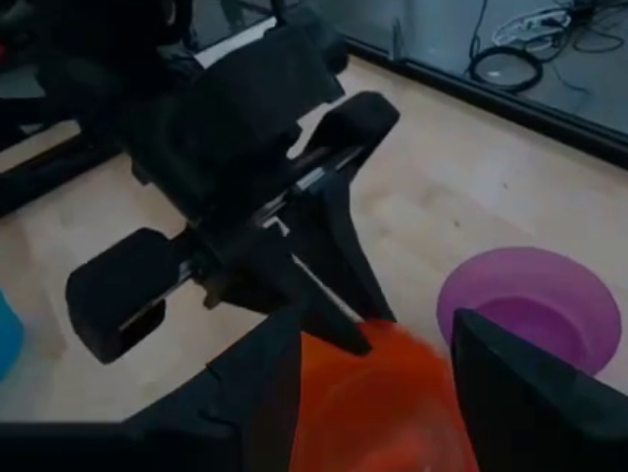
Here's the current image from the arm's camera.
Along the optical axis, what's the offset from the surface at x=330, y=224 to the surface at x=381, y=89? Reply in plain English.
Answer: The depth offset of the surface at x=381, y=89 relative to the surface at x=330, y=224 is 0.43 m.
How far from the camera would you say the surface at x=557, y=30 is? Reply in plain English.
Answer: In this image, the depth of the surface at x=557, y=30 is roughly 2.07 m.
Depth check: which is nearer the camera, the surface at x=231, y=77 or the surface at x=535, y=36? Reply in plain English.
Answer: For the surface at x=231, y=77 versus the surface at x=535, y=36, closer to the camera is the surface at x=231, y=77.
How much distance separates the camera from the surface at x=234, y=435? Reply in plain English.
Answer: The distance between the lens and the surface at x=234, y=435 is 0.06 m.
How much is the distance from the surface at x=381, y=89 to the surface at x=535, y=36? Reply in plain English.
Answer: The direct distance between the surface at x=381, y=89 and the surface at x=535, y=36 works out to 1.79 m.
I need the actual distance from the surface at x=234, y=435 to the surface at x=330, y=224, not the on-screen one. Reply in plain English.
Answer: The straight-line distance between the surface at x=234, y=435 and the surface at x=330, y=224 is 0.17 m.
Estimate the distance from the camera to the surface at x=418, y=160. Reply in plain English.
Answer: In this image, the depth of the surface at x=418, y=160 is roughly 0.54 m.
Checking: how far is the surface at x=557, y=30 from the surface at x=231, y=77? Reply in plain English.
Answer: The surface at x=557, y=30 and the surface at x=231, y=77 are 2.33 m apart.
